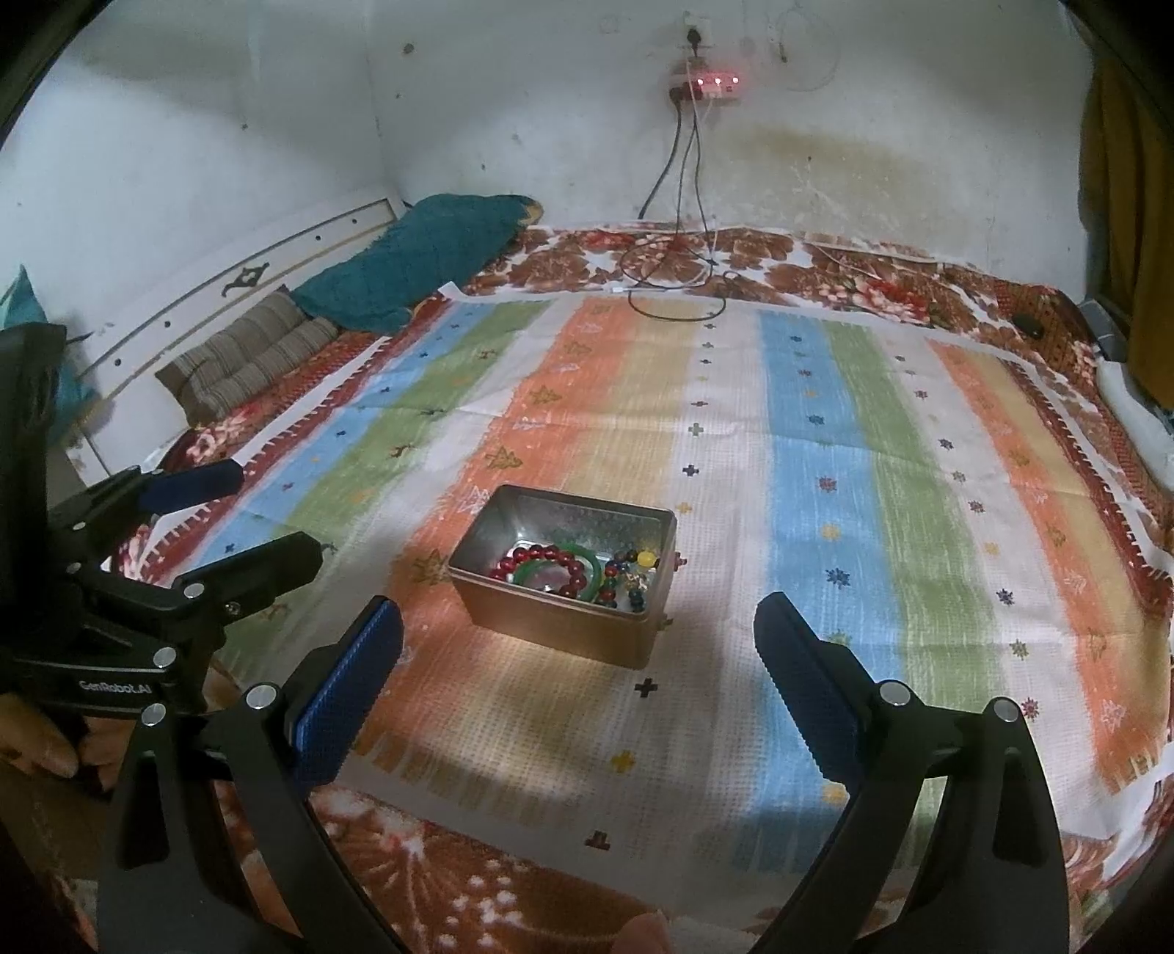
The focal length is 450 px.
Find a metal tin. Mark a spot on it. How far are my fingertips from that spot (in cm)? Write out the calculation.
Where the fingertips would meet: at (589, 605), depth ≈ 12.9 cm
Metal tin: at (557, 624), depth ≈ 28.5 cm
Forward = object depth − fingertip depth = 28.5 − 12.9 = 15.6 cm
Right of the fingertips ≈ -2.0 cm
Down from the fingertips ≈ 5.8 cm
Total distance = √(forward² + right² + down²) = √(15.6² + (-2.0)² + 5.8²) = 16.8 cm
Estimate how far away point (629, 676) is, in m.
0.286
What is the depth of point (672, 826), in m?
0.197
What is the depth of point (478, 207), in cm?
102.2
